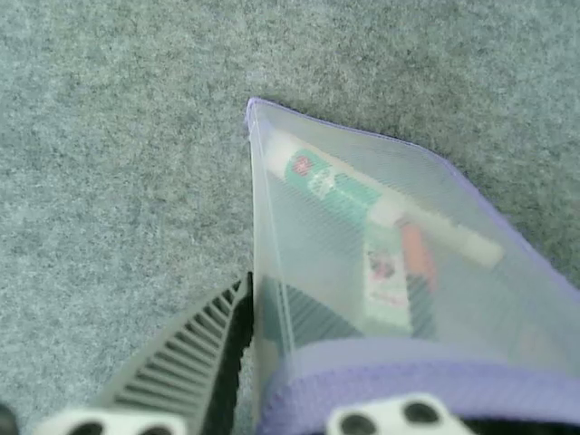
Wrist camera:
If I'm looking through this camera, how far away is the spot at <39, 49>? Round it.
It's roughly 0.24 meters from the lens.
Who's closer to the camera, the spot at <253, 323> or the spot at <126, 322>?
Looks like the spot at <253, 323>.
How far is the spot at <126, 322> away from the spot at <253, 323>? Round it.
It's about 0.16 meters.
How far from the camera would you say the spot at <464, 159> is? Round it.
Depth: 0.27 meters.
Need depth of the spot at <561, 168> from the camera. Round it.
The camera is 0.28 meters from the spot at <561, 168>.
Please determine how far apart the spot at <370, 23> and the spot at <464, 159> are. Round it.
Looks like 0.11 meters.
Now find how far the spot at <25, 188> is from the spot at <561, 168>. Round it.
Around 0.35 meters.
i need the depth for the spot at <25, 188>
Round it.
I'd estimate 0.25 meters.
